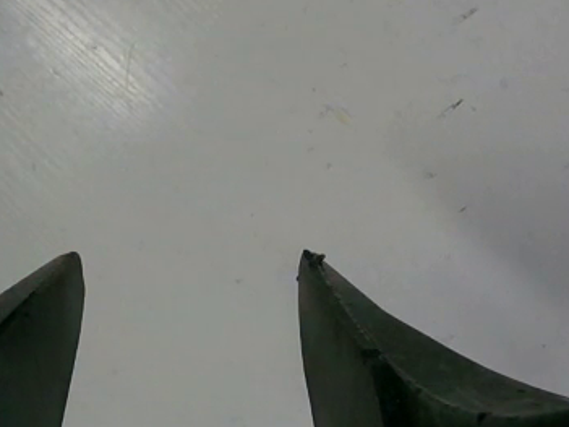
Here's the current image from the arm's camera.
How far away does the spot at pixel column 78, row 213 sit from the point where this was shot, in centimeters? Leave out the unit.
30.8

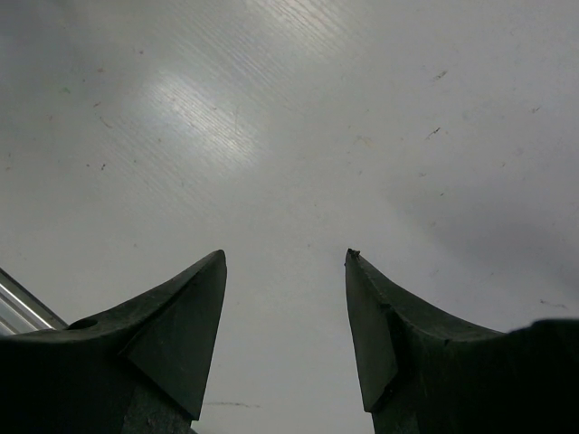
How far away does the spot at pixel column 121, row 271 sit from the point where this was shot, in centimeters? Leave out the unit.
33.6

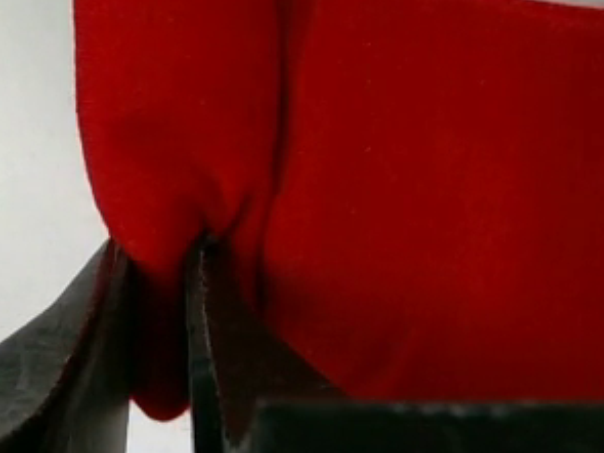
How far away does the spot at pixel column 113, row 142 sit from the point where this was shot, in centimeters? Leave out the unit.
12.9

